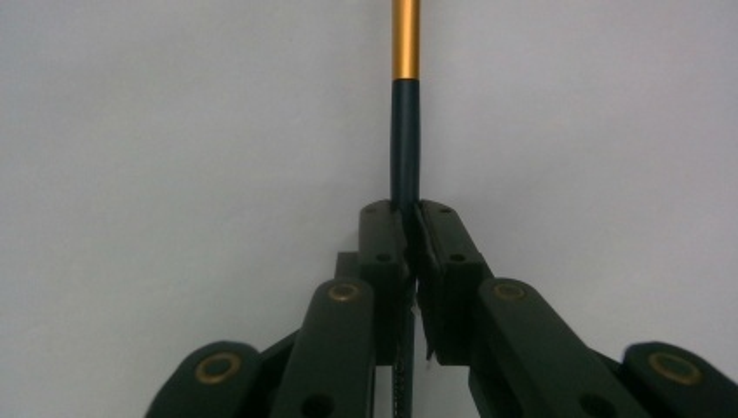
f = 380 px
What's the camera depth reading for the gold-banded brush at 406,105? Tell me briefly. The gold-banded brush at 406,105 sits about 8.9 cm away.
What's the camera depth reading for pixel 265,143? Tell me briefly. Pixel 265,143 sits about 12.1 cm away.
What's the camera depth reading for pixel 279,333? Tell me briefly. Pixel 279,333 sits about 12.0 cm away.
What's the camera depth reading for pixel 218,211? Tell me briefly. Pixel 218,211 sits about 11.8 cm away.
